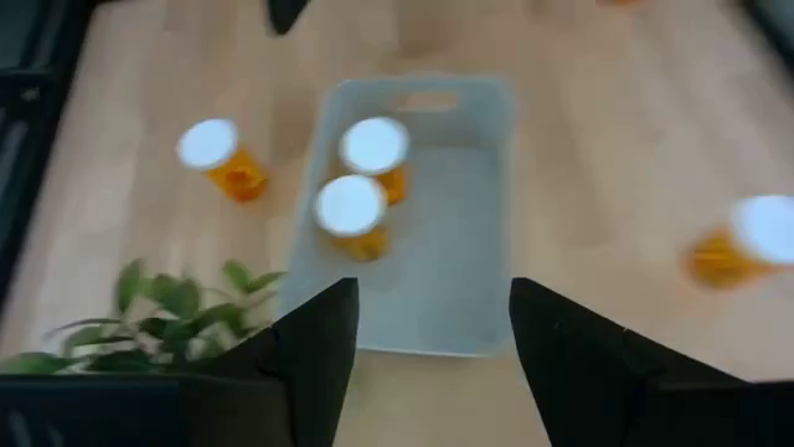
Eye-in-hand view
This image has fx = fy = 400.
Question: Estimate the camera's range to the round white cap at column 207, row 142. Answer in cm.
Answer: 31.1 centimetres

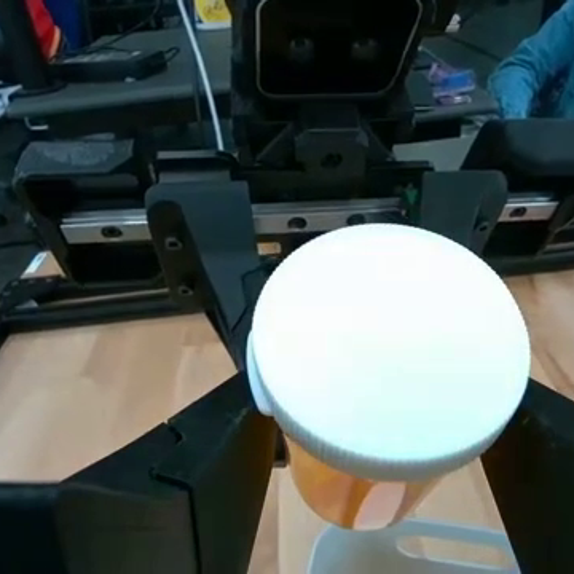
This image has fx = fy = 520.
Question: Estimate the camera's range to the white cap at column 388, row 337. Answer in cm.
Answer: 8.1 centimetres

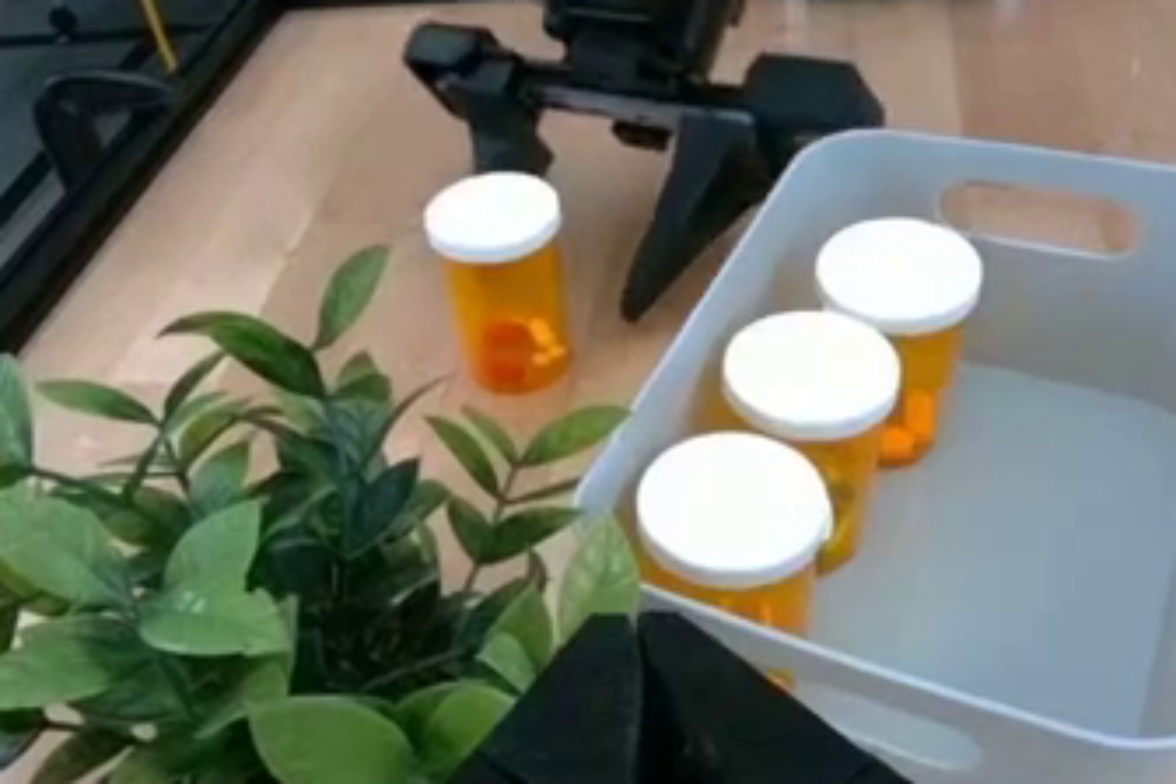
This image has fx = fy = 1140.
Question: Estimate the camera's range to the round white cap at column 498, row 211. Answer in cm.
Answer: 36.5 centimetres

